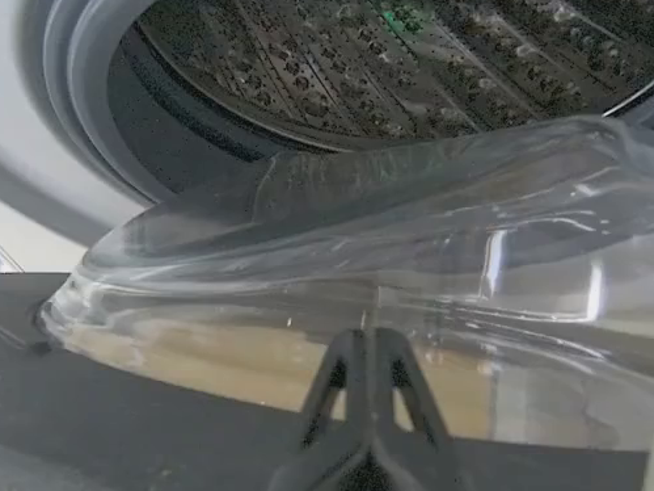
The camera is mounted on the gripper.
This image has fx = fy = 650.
The estimated depth of the surface at [1, 41] from the camera is 0.261 m.
The surface at [100, 185] appears at a camera distance of 0.372 m.
The actual distance between the surface at [100, 185] and the surface at [55, 175] is close to 0.024 m.
Looking at the surface at [59, 112] and the surface at [32, 163], the camera sits closer to the surface at [59, 112].
The photo places the surface at [55, 175] at a depth of 0.368 m.
A straight line from the surface at [32, 163] to the surface at [1, 41] would be 0.108 m long.
